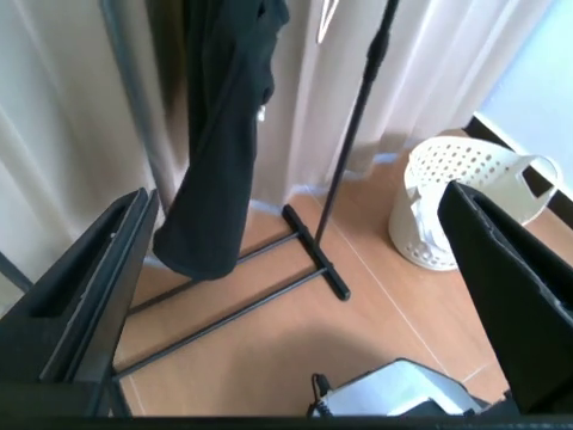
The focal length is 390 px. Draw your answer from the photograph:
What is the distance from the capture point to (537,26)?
4.556ft

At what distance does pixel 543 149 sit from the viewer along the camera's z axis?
1538 millimetres

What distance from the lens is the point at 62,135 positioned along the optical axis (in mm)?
790

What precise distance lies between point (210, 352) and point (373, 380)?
49.8cm

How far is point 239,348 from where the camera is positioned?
1191mm

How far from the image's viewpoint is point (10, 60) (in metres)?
0.603

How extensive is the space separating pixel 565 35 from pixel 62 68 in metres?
1.521

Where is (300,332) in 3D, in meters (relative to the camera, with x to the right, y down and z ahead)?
(0.043, 0.370, 1.228)

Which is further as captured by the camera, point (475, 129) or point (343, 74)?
point (475, 129)

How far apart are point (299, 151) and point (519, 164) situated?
69.8 centimetres

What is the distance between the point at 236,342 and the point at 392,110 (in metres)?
0.938

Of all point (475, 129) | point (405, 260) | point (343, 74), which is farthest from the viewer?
point (475, 129)

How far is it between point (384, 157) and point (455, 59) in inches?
17.72

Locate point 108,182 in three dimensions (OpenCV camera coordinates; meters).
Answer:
(-0.450, -0.083, 0.962)

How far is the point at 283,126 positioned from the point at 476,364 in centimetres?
93.3

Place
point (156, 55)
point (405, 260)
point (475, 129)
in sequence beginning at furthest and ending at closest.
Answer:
1. point (475, 129)
2. point (405, 260)
3. point (156, 55)

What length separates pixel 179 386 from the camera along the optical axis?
111.6 centimetres

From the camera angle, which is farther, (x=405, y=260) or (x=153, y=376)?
(x=405, y=260)

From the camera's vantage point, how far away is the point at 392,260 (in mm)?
1394

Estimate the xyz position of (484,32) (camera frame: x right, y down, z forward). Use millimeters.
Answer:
(635, -587, 1276)

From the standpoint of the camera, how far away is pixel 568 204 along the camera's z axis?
1.532 metres

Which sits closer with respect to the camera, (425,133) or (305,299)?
(305,299)

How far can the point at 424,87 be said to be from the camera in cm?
135.8
